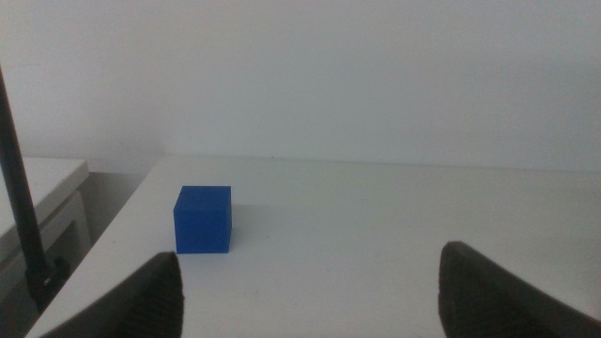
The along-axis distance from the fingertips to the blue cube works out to 28.0 cm.
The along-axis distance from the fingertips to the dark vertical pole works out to 30.0 cm.
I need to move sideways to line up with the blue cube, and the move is 10.0 cm to the left.
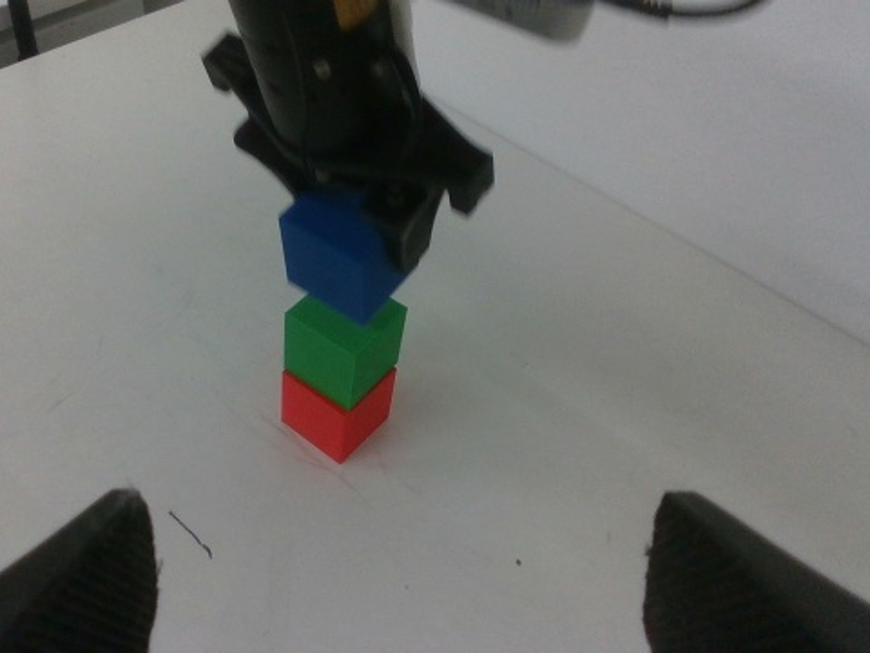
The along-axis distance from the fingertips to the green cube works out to 31.3 cm.
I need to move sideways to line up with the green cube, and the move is 1.8 cm to the left.
